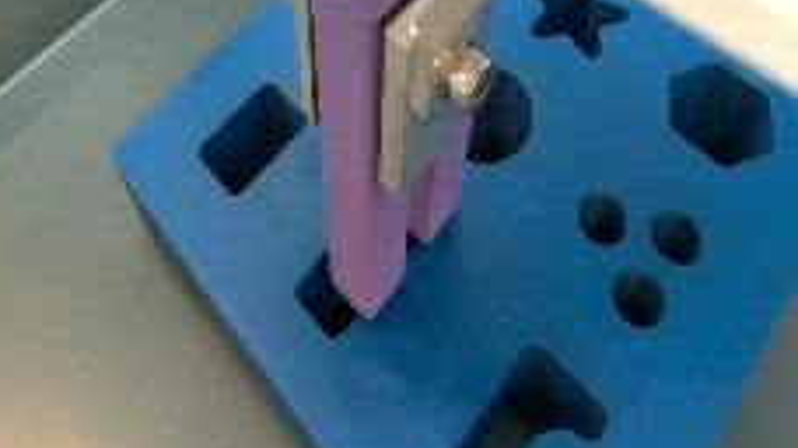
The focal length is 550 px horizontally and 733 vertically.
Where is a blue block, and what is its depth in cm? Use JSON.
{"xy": [551, 383], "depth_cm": 19.5}
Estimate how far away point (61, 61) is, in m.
0.338
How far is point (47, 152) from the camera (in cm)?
30.8
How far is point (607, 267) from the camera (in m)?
0.198
